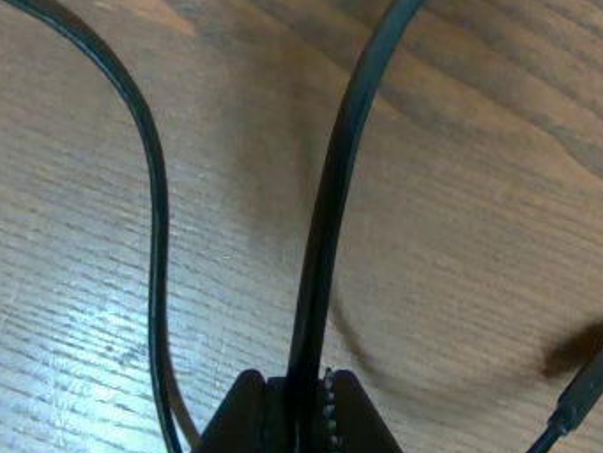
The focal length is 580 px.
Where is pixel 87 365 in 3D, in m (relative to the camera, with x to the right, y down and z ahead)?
(-0.072, 0.047, 0.195)

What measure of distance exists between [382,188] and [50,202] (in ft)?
0.365

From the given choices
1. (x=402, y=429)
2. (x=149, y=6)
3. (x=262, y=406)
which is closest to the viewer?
(x=262, y=406)

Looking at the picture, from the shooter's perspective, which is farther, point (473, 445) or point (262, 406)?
point (473, 445)

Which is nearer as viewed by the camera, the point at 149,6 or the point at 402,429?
the point at 149,6

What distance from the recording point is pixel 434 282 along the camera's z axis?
0.668 ft

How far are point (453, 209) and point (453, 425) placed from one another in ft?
0.256

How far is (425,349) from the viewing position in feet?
0.675

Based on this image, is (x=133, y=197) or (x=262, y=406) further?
(x=133, y=197)

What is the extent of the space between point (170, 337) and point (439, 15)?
0.143 m

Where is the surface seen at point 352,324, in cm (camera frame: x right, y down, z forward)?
(1.8, 3.4, 20.2)

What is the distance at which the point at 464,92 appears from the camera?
0.198m

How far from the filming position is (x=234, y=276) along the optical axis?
0.644ft

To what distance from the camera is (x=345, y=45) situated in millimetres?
192

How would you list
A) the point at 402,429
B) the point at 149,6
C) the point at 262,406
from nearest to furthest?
the point at 262,406 < the point at 149,6 < the point at 402,429

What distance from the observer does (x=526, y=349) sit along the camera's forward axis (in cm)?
21.0

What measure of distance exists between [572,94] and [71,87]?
6.77 inches

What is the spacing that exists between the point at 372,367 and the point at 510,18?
131mm

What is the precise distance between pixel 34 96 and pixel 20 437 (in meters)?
0.114

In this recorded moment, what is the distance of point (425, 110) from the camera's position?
0.647ft

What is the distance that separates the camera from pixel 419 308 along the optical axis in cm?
20.4

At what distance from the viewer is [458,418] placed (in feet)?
0.688

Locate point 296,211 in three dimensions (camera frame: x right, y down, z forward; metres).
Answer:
(-0.002, -0.005, 0.196)
